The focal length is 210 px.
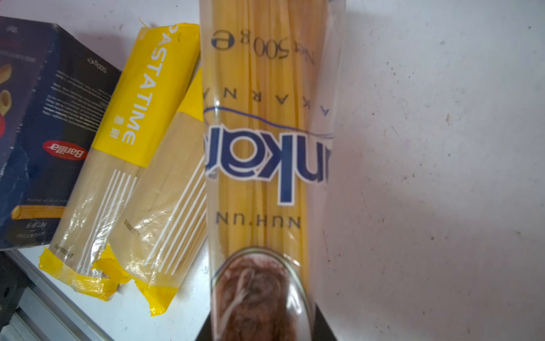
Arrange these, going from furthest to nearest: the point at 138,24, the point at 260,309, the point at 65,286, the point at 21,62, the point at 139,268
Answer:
the point at 138,24
the point at 65,286
the point at 21,62
the point at 139,268
the point at 260,309

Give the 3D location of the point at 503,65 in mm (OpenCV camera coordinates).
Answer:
(177, -75, 173)

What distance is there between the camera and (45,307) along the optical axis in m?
0.216

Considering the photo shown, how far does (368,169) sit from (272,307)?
15.0 cm

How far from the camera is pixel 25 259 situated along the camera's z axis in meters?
0.233

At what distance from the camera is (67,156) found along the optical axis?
0.198m

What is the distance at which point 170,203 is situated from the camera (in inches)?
6.63

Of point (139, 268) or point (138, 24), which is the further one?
point (138, 24)

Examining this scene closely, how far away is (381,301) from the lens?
0.520 ft

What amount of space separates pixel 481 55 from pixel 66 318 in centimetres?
45.4

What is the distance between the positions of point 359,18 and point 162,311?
0.986 feet

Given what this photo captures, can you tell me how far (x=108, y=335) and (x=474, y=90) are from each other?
0.386m

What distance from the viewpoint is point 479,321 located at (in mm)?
147

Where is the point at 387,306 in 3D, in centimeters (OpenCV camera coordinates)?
(8.5, 9.5, 15.7)

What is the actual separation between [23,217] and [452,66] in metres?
0.394

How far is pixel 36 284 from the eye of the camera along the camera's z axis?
22.4 centimetres

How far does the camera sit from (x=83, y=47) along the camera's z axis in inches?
7.65

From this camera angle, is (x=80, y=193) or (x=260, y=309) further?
(x=80, y=193)

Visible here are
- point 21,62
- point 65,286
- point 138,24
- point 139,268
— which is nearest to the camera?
point 139,268

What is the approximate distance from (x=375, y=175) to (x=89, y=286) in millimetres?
273

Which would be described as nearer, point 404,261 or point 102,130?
point 404,261

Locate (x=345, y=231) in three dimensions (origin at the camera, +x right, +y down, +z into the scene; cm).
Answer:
(5.8, 4.7, 17.2)

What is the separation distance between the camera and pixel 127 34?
26.2 cm
